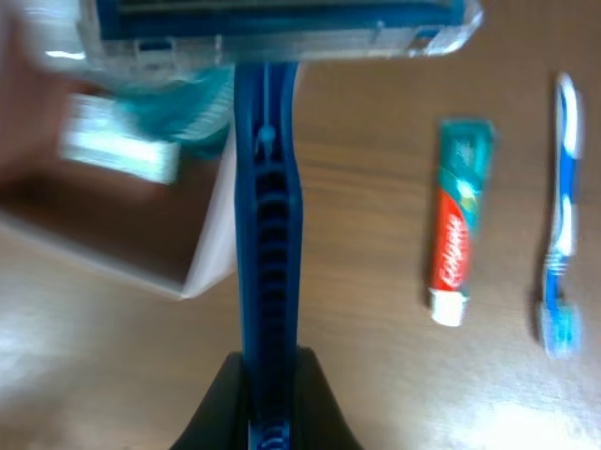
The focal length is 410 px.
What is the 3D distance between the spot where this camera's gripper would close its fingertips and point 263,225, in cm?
4.1

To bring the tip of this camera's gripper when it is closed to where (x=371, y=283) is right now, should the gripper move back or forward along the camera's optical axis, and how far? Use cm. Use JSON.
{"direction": "forward", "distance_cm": 23.1}

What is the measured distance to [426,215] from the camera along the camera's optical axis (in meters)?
0.32

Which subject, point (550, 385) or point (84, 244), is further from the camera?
point (550, 385)

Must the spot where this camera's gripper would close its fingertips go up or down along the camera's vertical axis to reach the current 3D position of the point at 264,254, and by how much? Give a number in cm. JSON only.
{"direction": "up", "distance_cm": 2.9}

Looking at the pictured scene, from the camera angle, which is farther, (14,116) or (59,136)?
(59,136)

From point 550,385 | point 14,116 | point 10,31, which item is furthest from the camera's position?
point 550,385

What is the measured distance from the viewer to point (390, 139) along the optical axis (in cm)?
31.7

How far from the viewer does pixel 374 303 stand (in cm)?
32.6

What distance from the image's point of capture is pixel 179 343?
341mm

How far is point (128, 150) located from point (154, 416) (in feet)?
0.76

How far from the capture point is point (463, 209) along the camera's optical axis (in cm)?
29.9

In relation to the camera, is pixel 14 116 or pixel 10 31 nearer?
pixel 10 31

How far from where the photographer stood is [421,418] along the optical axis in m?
0.33

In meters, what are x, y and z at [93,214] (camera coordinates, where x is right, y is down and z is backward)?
(-0.181, -0.009, -0.337)

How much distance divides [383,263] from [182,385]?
0.20 metres

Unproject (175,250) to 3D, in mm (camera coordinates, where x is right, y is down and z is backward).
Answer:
(-104, 21, -331)

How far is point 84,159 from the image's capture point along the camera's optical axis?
310 mm

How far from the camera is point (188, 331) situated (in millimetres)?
340

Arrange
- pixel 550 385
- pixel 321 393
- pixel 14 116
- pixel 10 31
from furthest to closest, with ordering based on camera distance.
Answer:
pixel 550 385 → pixel 14 116 → pixel 10 31 → pixel 321 393

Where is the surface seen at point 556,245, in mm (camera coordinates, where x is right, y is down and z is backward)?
(180, 15, -306)

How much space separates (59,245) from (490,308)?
31.1 centimetres

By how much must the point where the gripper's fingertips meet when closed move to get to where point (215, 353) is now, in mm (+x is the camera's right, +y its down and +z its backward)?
(-62, 74, -244)

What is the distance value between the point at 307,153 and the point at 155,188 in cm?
12.9

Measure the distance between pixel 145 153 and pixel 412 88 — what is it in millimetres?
209

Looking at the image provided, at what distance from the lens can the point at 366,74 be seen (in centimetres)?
31.5

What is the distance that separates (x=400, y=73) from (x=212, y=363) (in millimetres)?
277
